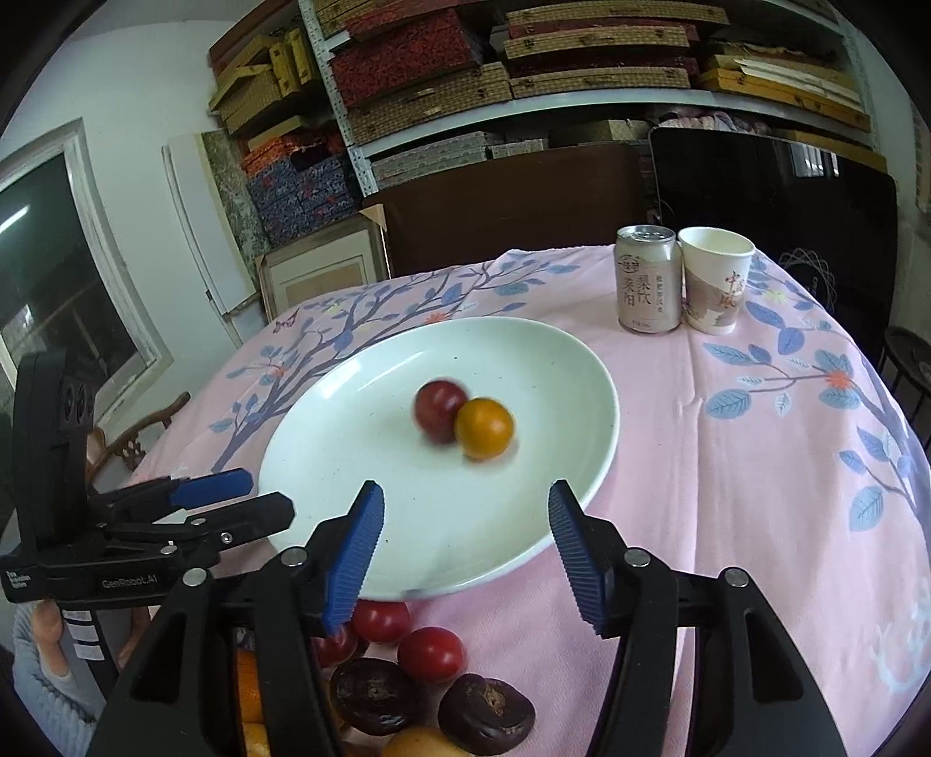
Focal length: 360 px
<question>After a quarter turn clockwise of the image, which of the orange at (483,421) or the paper cup lies closer to the right edge?</question>
<answer>The paper cup.</answer>
<question>Suppose the paper cup and the orange at (483,421) switched positions. On which side of the paper cup would the orange at (483,421) then be, right or left?</question>
<answer>Right.</answer>
<question>Interpolating halfway from the orange at (483,421) toward the paper cup, is the new point to the left or right of where you started?</question>
<answer>Right.</answer>
<question>If a level laser beam moves upward across the image from its bottom, which of the orange at (483,421) or the paper cup does it cross first?</question>
<answer>The orange.</answer>
